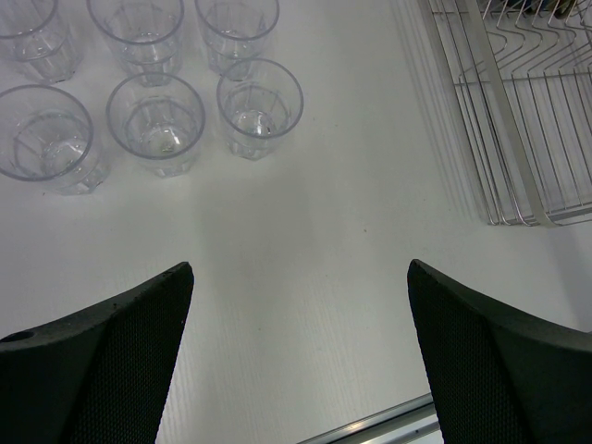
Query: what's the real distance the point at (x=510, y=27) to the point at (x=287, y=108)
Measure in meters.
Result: 0.417 m
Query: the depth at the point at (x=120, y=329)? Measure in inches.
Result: Approximately 3.6 in.
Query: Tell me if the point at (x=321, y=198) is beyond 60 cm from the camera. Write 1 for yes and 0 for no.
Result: 0
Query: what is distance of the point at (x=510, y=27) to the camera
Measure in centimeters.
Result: 55.6 cm or so.
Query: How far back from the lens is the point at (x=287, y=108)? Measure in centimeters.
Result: Around 39.3 cm.
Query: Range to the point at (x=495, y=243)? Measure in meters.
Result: It's roughly 0.485 m from the lens.
